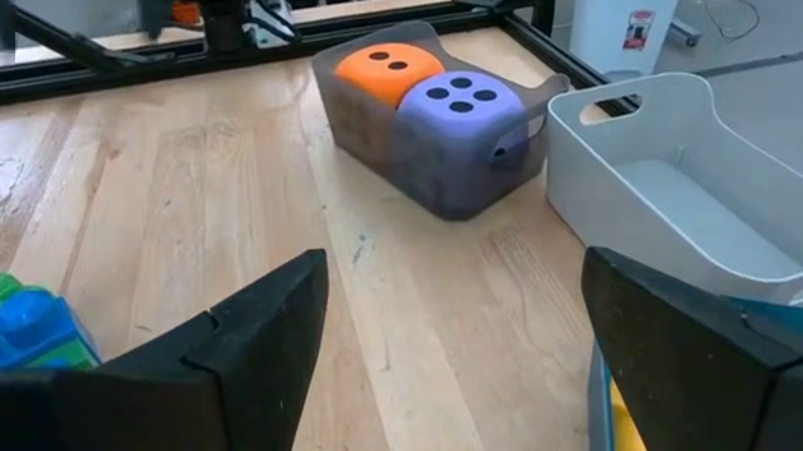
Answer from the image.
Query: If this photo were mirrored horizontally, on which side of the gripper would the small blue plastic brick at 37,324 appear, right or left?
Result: Right.
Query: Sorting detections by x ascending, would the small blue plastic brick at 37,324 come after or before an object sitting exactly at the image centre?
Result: Before.
